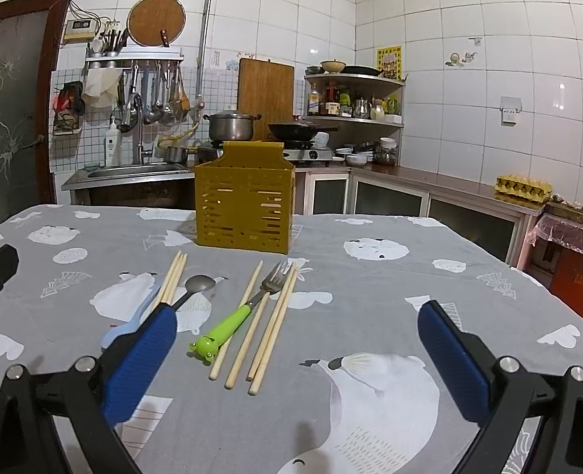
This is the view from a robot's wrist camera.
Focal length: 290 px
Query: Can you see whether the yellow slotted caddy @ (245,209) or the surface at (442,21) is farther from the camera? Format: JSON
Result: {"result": "surface at (442,21)"}
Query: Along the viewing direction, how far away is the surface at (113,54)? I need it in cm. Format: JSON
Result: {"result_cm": 115.5}
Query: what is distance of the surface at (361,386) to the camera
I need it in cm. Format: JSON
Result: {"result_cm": 20.5}
